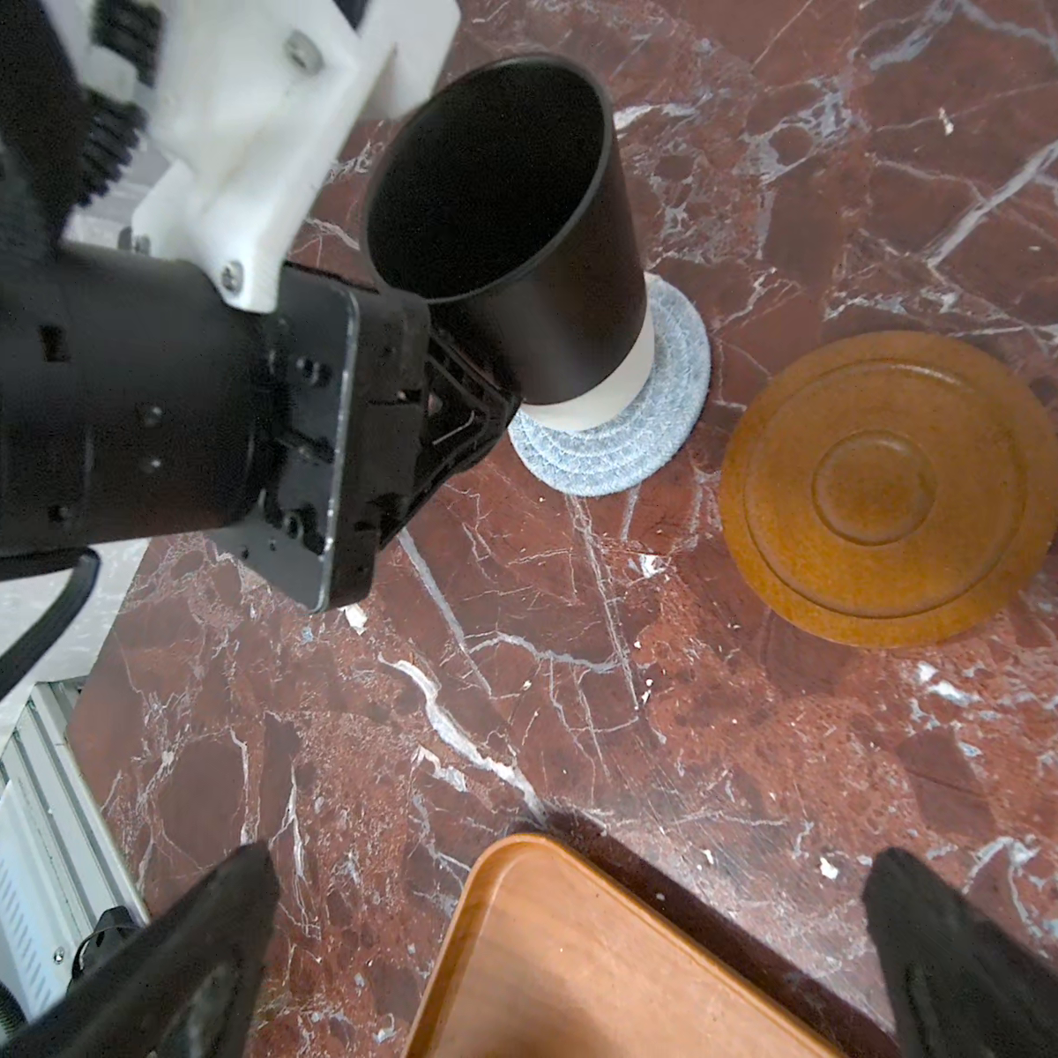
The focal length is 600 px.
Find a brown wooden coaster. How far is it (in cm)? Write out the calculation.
Location: (890, 486)
Endpoints: (890, 332), (890, 645)
Size in pixels = 645 − 332 = 313 px
Actual size ≈ 10.8 cm
Depth = focal length × actual size / size in pixels = 600 × 10.8 / 313 = 20.7 cm
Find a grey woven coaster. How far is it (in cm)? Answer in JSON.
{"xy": [652, 430], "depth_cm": 26.7}
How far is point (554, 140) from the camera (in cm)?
21.6
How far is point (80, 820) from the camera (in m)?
0.44
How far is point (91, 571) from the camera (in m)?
0.13
